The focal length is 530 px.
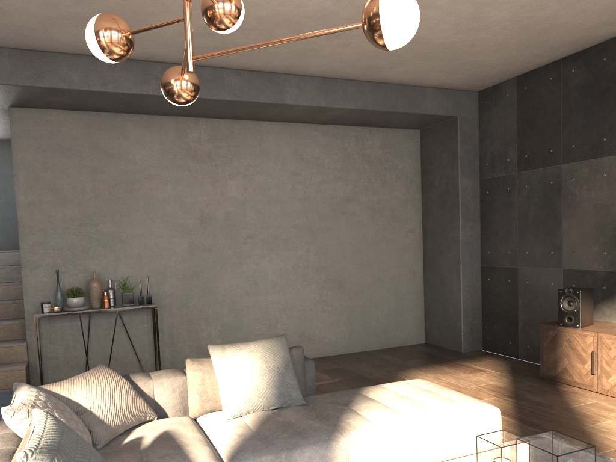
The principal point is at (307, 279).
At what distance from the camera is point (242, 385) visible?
3.19 metres

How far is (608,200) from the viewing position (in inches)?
187

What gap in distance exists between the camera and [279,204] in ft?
19.9

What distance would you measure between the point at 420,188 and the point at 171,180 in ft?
10.3

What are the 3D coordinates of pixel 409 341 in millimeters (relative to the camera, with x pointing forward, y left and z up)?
(6874, -1312, -798)

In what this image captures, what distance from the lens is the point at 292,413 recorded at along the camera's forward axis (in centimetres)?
313

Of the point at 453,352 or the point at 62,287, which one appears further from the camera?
the point at 453,352

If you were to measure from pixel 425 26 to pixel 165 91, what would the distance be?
2.55 metres

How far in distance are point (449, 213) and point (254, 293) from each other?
2.51 meters

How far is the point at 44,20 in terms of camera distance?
12.6 feet

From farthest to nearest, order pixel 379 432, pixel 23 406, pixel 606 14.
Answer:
pixel 606 14
pixel 379 432
pixel 23 406

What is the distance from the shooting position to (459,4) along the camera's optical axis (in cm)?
384

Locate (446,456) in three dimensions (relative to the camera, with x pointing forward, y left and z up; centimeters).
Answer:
(308, -80, -102)

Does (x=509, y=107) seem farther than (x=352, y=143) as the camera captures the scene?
No

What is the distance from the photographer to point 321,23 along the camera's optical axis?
4088mm

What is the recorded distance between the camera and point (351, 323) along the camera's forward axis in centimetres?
653

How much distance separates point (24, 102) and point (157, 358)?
2.71m

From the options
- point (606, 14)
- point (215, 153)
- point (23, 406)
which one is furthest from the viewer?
point (215, 153)

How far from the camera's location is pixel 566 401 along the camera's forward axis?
4.35 metres

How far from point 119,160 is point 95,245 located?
0.89 m

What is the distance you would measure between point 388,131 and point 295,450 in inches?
191

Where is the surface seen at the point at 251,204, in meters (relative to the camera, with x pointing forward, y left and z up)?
(5.95, 0.64, 0.84)
